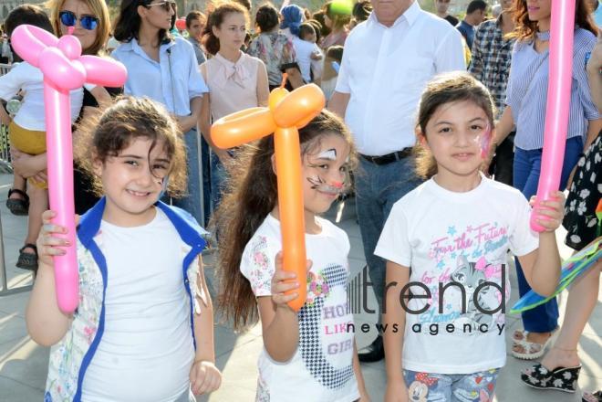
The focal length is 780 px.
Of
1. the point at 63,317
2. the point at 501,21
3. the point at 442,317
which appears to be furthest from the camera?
the point at 501,21

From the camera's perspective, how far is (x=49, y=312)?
2.06m

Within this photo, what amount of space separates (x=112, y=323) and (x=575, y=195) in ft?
7.50

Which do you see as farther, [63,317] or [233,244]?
[233,244]

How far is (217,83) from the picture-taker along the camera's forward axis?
5.94 metres

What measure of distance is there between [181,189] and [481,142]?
103cm

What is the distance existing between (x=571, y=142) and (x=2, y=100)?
3541 millimetres

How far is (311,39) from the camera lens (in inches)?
360

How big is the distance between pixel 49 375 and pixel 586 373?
286cm

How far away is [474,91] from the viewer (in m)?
2.63

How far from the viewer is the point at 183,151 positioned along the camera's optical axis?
2.57 meters

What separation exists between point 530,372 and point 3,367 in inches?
107

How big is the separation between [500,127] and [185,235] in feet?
8.43

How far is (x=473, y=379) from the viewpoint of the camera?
8.20 ft

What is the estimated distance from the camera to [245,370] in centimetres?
411

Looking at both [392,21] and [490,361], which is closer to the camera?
[490,361]

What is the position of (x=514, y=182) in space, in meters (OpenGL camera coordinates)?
(1.16, 0.10, -4.26)

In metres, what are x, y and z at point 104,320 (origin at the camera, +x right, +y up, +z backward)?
(-0.57, -0.34, -2.26)

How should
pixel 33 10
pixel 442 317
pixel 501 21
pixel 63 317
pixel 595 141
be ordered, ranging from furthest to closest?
pixel 501 21
pixel 33 10
pixel 595 141
pixel 442 317
pixel 63 317

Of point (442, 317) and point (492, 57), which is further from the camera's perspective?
point (492, 57)

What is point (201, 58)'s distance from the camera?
7.38 metres

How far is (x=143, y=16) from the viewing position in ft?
15.5

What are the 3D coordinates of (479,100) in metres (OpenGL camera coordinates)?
(0.60, 0.34, -2.62)
